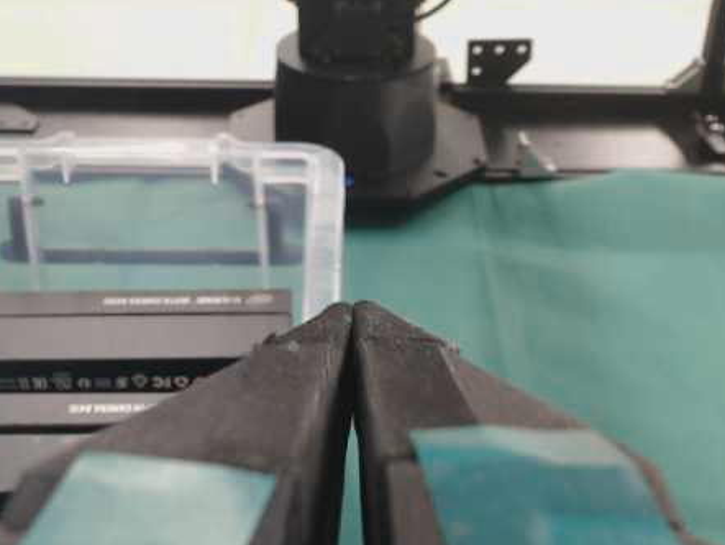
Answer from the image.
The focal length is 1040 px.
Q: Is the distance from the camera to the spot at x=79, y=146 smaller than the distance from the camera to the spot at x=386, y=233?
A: Yes
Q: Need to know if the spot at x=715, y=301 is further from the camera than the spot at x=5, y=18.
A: No
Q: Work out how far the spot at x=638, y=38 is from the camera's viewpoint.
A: About 2.52 m
